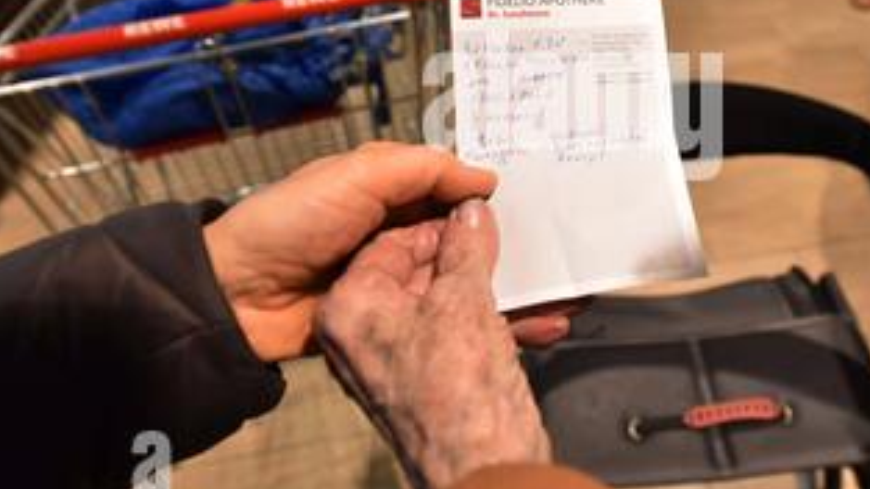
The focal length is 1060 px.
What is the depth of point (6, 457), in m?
0.757
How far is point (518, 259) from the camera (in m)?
0.799
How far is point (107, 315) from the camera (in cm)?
78.5
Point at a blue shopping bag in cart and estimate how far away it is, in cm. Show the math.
Position in the image: (207, 81)
Opposite edges: (54, 93), (390, 48)
Size in pixels = √((390 - 54)² + (93 - 48)²) = 339 px
True size ≈ 35.8 cm
Distance = focal length · true size / size in pixels = 1060 · 35.8 / 339 = 111.9 cm
